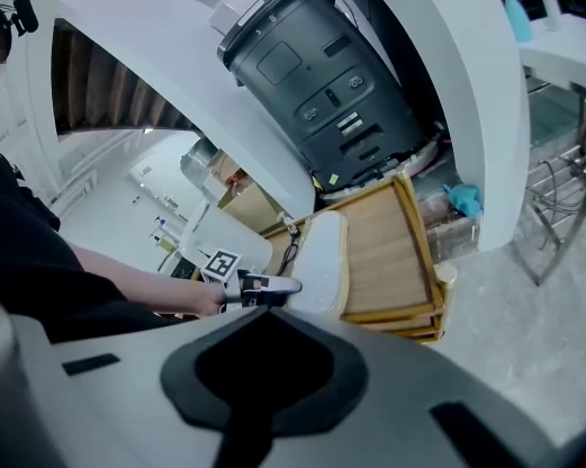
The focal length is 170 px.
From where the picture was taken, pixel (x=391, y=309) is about 23 centimeters away.
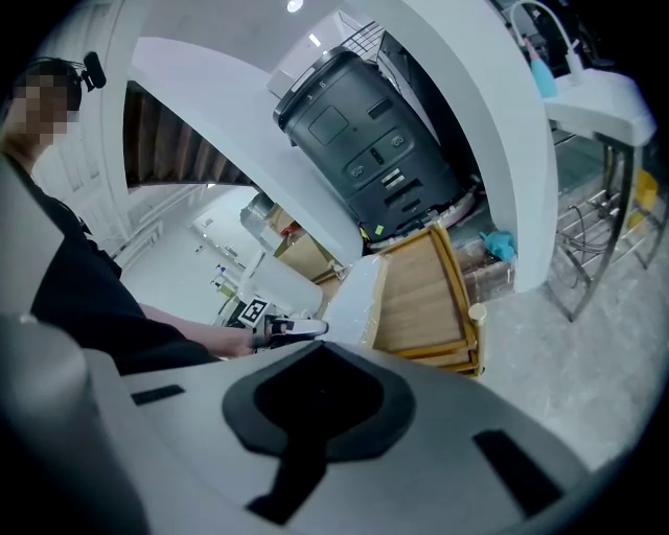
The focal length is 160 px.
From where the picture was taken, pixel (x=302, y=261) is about 102 centimeters away.
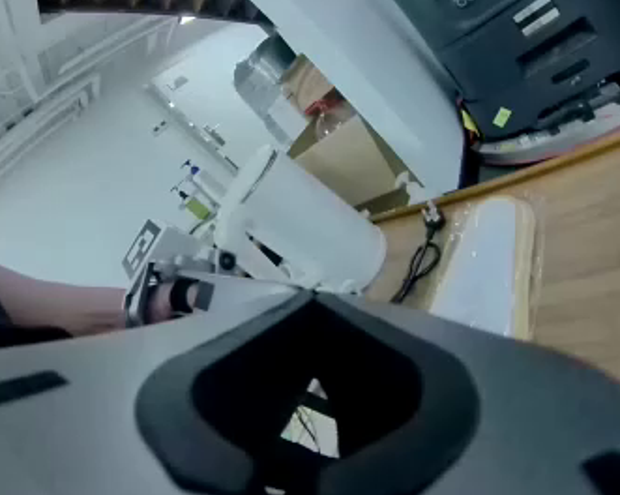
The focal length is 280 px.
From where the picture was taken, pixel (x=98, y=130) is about 234 centimeters away.
